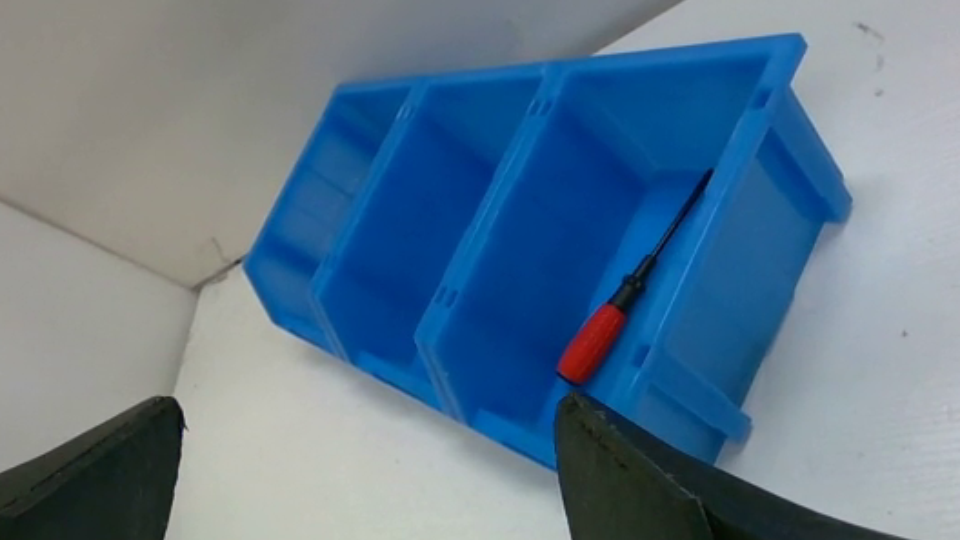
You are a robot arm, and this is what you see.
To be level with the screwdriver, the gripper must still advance 7.8 inches.
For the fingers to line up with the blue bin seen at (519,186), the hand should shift 3.3 inches to the right.
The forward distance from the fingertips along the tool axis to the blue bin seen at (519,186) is 10.2 inches.
